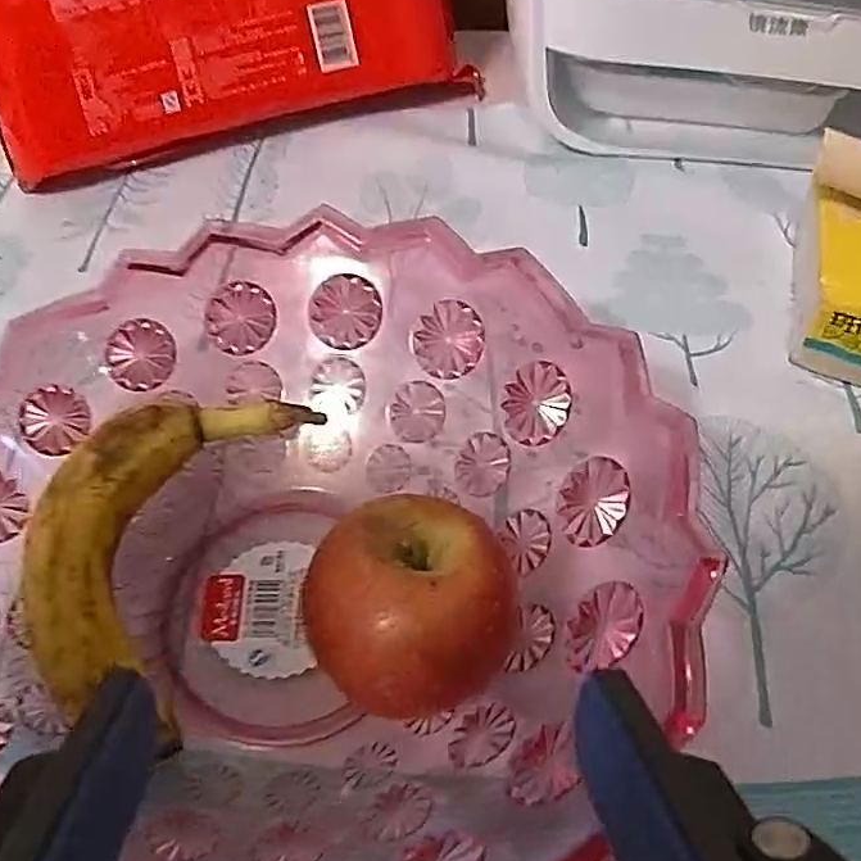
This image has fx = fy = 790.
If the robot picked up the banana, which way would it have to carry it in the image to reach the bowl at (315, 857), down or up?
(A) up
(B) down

B

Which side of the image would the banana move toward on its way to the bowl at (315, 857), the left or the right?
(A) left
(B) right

B

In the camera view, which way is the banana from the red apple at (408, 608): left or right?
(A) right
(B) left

B

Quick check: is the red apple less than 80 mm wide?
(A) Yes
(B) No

A

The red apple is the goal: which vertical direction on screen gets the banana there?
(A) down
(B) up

A

